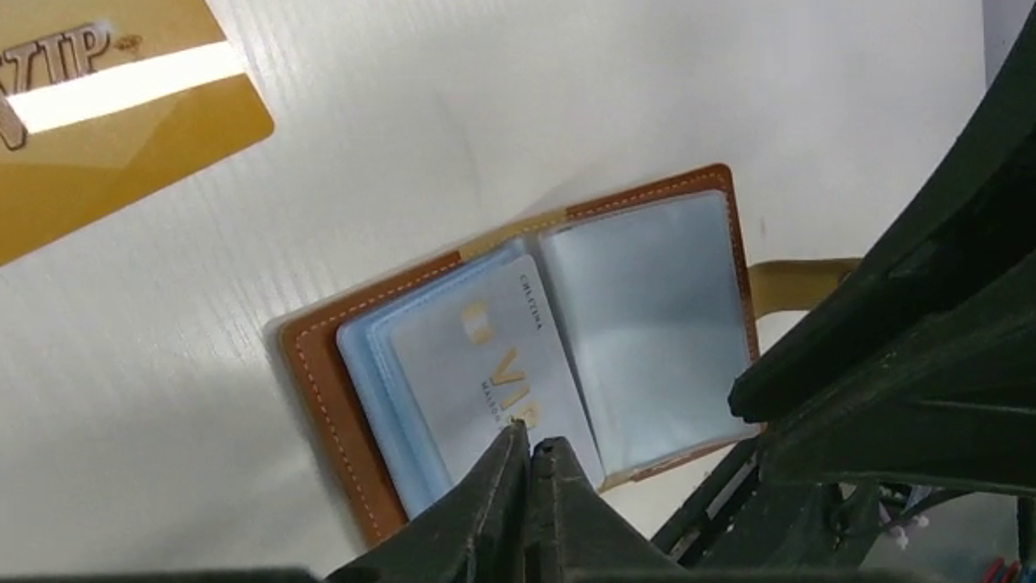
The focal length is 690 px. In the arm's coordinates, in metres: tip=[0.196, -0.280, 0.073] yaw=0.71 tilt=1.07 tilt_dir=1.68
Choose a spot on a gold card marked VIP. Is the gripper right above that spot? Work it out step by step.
Gold card marked VIP: at (126, 88)
Going straight down, the gripper lands at: (412, 428)
Gap right in the image: about -0.062 m
Gap up in the image: about 0.077 m
Image right, in the arm's axes = (cos(yaw), sin(yaw)) = (cos(0.71), sin(0.71)) = (0.758, 0.652)
Image up, in the arm's axes = (-sin(yaw), cos(yaw)) = (-0.652, 0.758)
Move = gap right * image right + gap up * image up = -0.062 * (0.758, 0.652) + 0.077 * (-0.652, 0.758) = (-0.097, 0.018) m
Target = tip + move = (0.196, -0.280) + (-0.097, 0.018) = (0.099, -0.262) m
Distance to move = sqrt((-0.097)^2 + 0.018^2) = 0.099 m
Lined up (within 0.02 m)? 0.099 >= 0.02, so no
